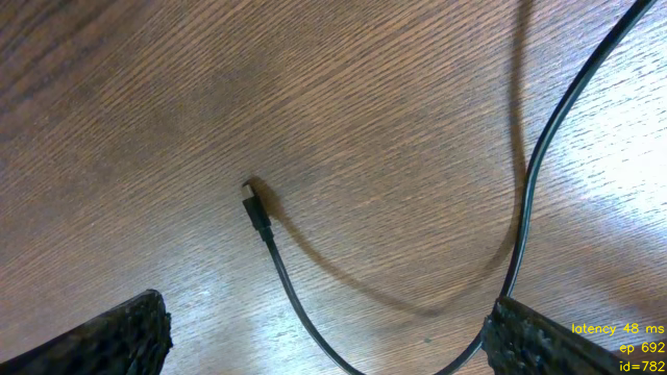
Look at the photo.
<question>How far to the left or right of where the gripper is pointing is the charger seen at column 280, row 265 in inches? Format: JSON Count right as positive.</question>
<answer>{"right_in": -1.1}</answer>
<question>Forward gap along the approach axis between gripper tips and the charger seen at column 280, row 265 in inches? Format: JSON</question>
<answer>{"result_in": 3.1}</answer>
